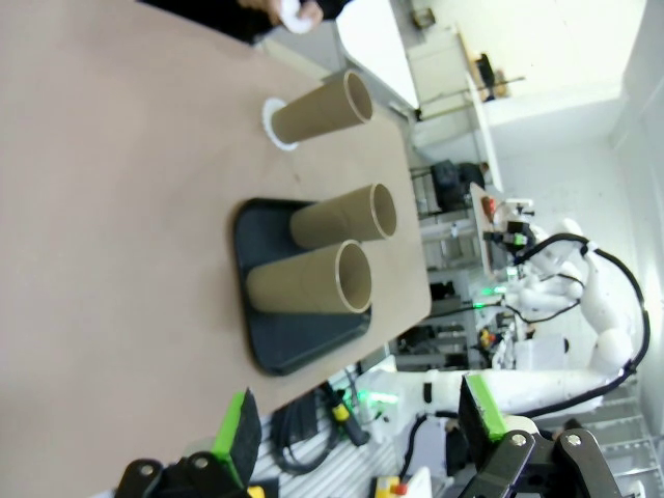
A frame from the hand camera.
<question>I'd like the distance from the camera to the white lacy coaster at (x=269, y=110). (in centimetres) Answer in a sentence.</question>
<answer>The range from the camera to the white lacy coaster at (x=269, y=110) is 61.0 centimetres.</answer>
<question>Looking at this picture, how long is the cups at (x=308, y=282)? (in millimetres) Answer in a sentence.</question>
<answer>From one end to the other, the cups at (x=308, y=282) is roughly 167 millimetres.</answer>
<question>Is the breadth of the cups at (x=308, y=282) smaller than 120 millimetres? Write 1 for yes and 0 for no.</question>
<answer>1</answer>
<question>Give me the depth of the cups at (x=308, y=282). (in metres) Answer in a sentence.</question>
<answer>The cups at (x=308, y=282) sits 0.436 metres from the camera.</answer>
